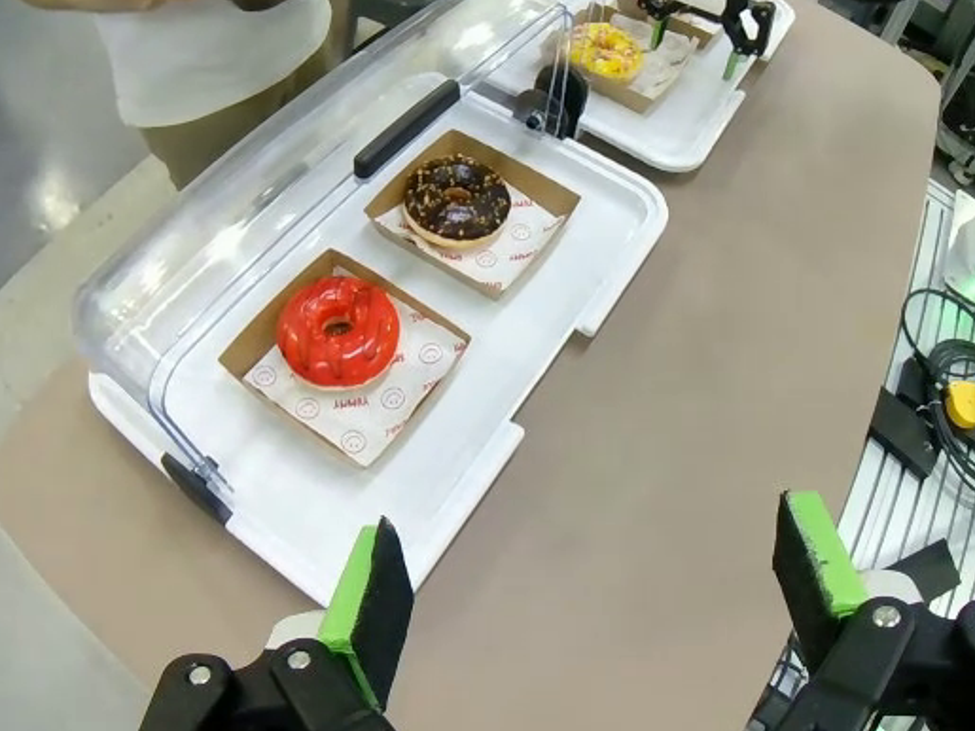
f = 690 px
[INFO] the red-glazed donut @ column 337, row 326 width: 3.5in
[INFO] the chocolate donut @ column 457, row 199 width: 3.6in
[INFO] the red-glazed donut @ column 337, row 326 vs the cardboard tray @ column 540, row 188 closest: the red-glazed donut
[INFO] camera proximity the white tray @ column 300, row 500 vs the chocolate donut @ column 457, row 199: the white tray
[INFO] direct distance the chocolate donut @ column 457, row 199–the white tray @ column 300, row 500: 11.0in
